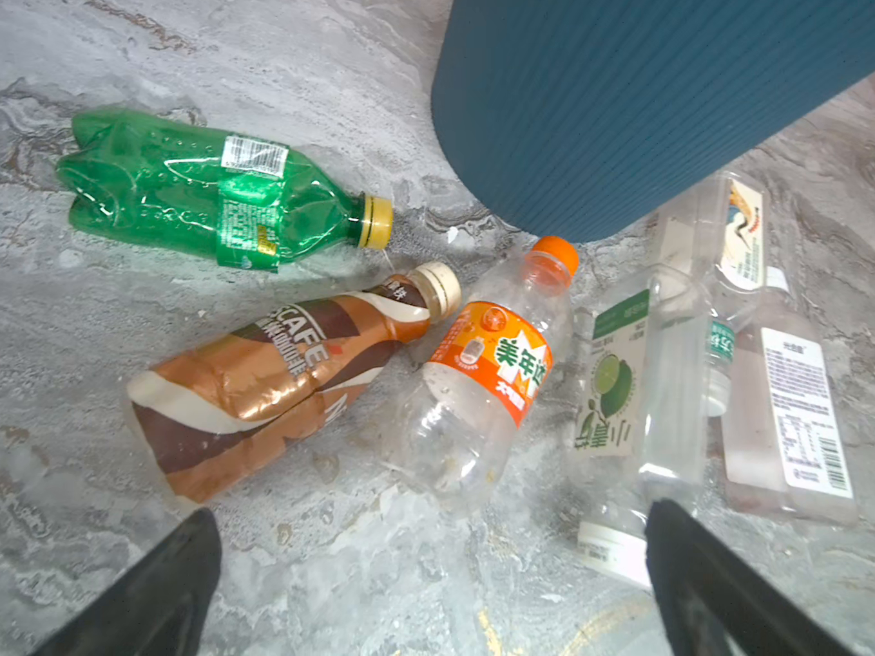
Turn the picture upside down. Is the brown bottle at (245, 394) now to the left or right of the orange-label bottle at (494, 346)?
right
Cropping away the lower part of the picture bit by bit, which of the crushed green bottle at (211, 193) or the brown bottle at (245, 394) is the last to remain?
the crushed green bottle
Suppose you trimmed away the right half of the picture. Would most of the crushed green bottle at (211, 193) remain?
yes
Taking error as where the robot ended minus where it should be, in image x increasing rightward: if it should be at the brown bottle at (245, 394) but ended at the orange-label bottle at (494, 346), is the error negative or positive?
positive
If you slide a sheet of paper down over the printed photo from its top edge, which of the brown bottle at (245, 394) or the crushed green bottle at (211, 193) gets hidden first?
the crushed green bottle
